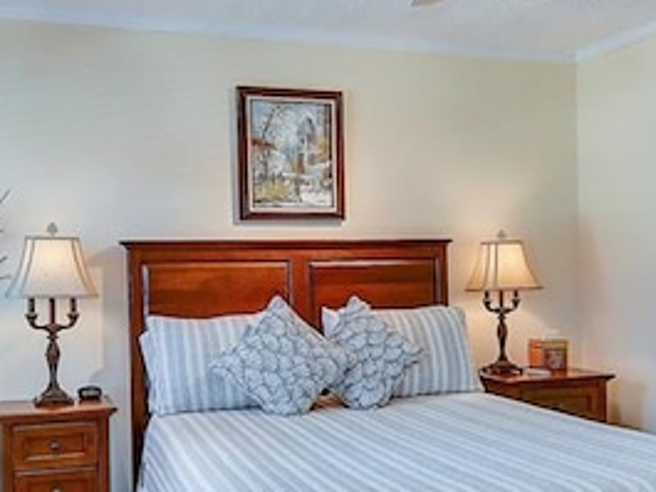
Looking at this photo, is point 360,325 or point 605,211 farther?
point 605,211

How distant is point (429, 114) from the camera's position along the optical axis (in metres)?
4.51

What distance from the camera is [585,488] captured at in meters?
2.15

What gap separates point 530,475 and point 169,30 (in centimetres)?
275

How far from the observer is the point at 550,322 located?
4734 mm

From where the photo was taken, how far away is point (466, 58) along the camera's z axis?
4592 millimetres

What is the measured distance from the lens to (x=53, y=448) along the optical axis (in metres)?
3.43

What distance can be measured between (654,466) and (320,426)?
118 cm

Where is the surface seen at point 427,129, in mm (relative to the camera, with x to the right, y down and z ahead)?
(523, -609, 4512)

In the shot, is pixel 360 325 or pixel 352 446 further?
pixel 360 325

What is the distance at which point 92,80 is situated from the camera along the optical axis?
3946 millimetres

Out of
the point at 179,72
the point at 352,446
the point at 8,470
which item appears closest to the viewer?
the point at 352,446

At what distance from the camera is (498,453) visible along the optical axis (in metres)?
2.54

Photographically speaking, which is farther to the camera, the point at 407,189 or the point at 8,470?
the point at 407,189

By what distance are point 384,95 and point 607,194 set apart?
1330 millimetres

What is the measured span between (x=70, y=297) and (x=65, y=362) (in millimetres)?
403

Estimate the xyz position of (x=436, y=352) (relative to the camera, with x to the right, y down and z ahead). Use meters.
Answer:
(0.49, 0.48, 3.83)

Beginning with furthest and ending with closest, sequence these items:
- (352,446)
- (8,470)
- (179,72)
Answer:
(179,72) → (8,470) → (352,446)

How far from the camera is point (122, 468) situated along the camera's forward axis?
3891 millimetres

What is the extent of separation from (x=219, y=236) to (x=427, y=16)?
4.69 feet

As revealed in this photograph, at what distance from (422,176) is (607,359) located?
142 cm

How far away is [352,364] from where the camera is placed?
11.5 feet

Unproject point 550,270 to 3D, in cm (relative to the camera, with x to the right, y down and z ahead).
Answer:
(125, 14, 476)
